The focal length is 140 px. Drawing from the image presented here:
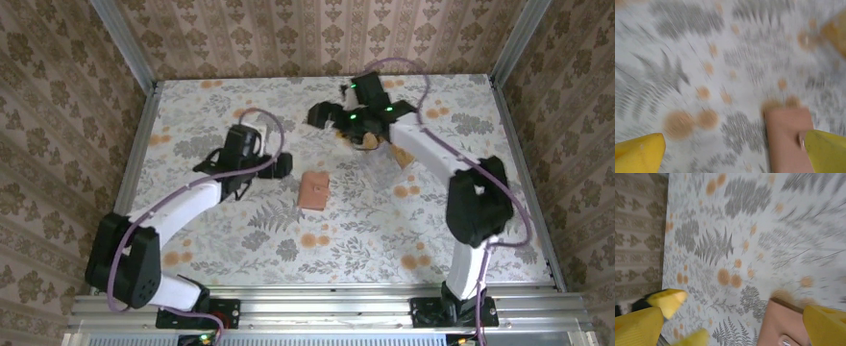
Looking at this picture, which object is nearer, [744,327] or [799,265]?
[799,265]

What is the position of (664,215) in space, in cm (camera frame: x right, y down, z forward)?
(-30.5, -19.9, 63.8)

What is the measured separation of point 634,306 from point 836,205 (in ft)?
1.11

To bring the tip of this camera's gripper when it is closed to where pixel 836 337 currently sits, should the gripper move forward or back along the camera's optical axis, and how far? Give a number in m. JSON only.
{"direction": "back", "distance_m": 0.026}

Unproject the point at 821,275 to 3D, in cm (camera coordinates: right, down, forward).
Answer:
(13.0, 2.3, 20.2)

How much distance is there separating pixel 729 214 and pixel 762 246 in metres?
0.12

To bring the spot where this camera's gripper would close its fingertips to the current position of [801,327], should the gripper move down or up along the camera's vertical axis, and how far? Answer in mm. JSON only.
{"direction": "down", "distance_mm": 64}

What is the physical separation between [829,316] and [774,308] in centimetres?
17.1

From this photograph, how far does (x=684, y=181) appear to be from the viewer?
1.548ft

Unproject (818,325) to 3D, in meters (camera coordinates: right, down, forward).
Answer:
(0.050, 0.038, 0.080)

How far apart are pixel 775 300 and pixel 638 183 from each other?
655 millimetres

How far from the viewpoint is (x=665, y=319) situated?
25.3 centimetres

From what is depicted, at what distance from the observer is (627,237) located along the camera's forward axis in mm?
547

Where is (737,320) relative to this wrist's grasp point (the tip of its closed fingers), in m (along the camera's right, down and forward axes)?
(0.013, 0.099, 0.215)

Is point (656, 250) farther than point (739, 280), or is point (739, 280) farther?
point (656, 250)

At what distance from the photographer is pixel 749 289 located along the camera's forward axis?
0.947 ft

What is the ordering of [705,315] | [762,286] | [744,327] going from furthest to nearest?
[705,315]
[744,327]
[762,286]

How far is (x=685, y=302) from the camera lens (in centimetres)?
45.7

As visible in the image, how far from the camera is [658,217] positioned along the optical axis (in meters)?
0.62

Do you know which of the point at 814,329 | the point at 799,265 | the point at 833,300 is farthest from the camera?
the point at 799,265

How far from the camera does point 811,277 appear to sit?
0.21 m

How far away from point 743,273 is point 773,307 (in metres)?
0.09

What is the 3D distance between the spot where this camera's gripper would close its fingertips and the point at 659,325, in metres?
0.05

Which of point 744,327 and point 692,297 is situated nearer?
point 744,327

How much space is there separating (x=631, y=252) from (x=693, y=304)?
36.1cm

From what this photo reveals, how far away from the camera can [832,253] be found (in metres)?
0.19
